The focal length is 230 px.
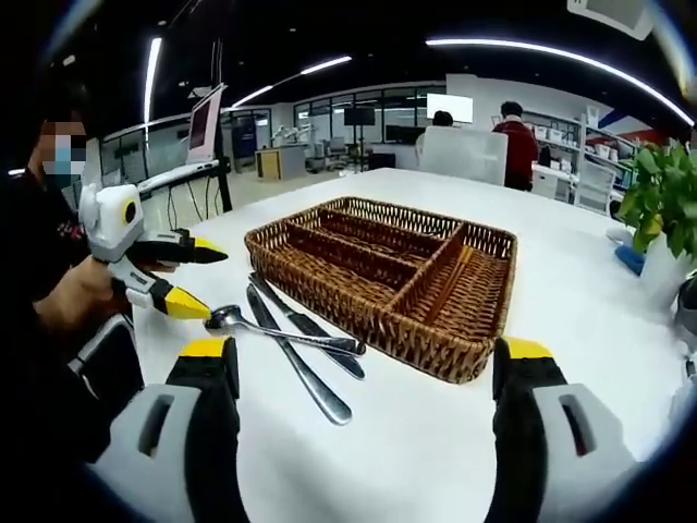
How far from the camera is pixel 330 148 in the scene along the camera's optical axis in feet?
16.926

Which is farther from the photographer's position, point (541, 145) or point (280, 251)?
point (541, 145)

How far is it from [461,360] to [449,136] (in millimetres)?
1186

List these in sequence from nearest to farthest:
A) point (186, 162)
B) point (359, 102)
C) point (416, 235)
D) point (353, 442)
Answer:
point (353, 442)
point (416, 235)
point (186, 162)
point (359, 102)

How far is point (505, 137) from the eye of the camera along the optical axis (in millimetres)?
905

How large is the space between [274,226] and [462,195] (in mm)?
599

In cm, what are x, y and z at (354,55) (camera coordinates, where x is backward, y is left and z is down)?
(-340.8, 10.9, -373.3)

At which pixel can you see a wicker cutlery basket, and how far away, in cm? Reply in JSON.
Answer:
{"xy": [436, 340], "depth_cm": 16.0}

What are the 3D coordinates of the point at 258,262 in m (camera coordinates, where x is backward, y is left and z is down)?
(-0.308, 0.145, 0.025)

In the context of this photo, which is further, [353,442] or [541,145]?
[541,145]

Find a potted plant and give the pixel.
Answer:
[658, 196]

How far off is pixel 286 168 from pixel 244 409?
4.997m

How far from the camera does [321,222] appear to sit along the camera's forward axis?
45.1 centimetres

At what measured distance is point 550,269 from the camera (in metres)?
0.313

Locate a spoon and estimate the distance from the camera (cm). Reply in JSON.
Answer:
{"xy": [286, 335], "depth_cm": 21.5}

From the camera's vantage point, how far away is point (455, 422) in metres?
0.126

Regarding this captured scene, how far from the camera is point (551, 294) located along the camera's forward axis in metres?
0.253

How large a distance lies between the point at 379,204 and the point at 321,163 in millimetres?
5041

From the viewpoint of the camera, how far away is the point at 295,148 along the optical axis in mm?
4615

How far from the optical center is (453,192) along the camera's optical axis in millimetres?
736
